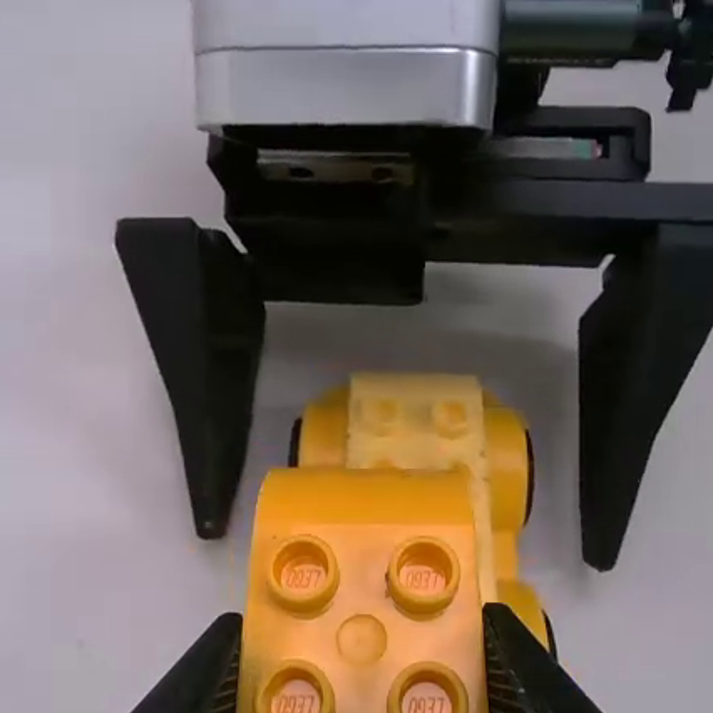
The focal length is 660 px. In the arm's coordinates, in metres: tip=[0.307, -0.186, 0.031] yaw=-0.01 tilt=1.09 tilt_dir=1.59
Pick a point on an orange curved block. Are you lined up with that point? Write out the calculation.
Orange curved block: pixel (362, 628)
Where the gripper would land if lowered straight down: (362, 645)
Gap right in the picture ≈ 0.001 m
Gap up in the picture ≈ -0.002 m
Picture right, in the arm's axes = (cos(yaw), sin(yaw)) = (cos(-0.01), sin(-0.01)) = (1.000, -0.010)
Picture up, in the arm's axes = (-sin(yaw), cos(yaw)) = (0.010, 1.000)
Move = gap right × picture right + gap up × picture up = 0.001 × (1.000, -0.010) + (-0.002) × (0.010, 1.000) = (0.001, -0.002) m
New position = tip + move = (0.307, -0.186) + (0.001, -0.002) = (0.308, -0.188) m
Distance to move = √(0.001² + (-0.002)²) = 0.002 m
Lined up (within 0.02 m)? 0.002 < 0.02, so yes
